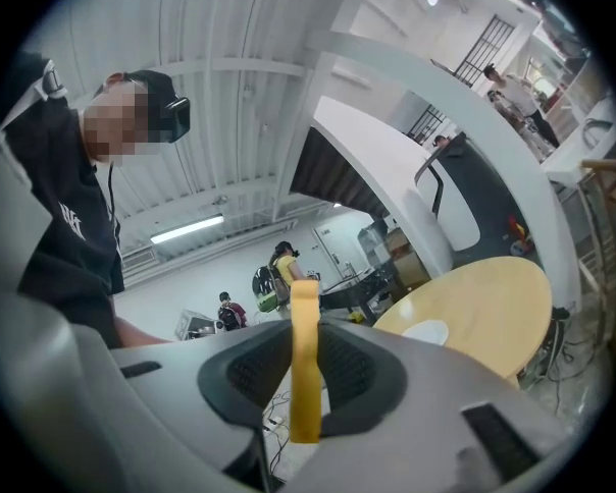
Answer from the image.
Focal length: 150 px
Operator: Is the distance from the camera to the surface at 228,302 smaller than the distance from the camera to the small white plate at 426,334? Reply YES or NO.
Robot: NO
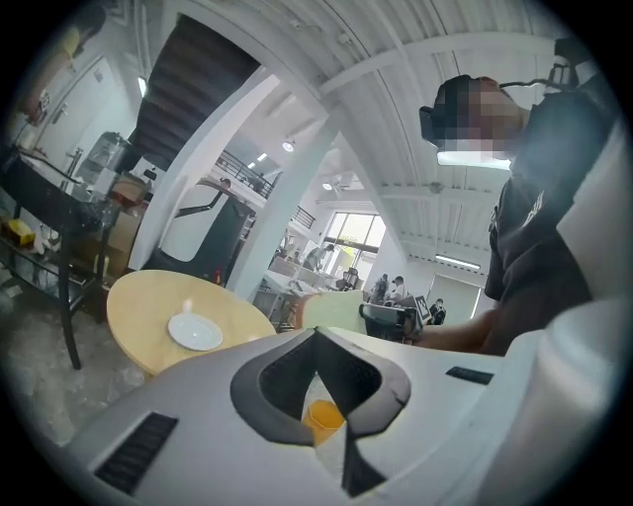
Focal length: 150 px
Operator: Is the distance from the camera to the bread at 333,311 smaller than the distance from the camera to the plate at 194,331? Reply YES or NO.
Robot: YES
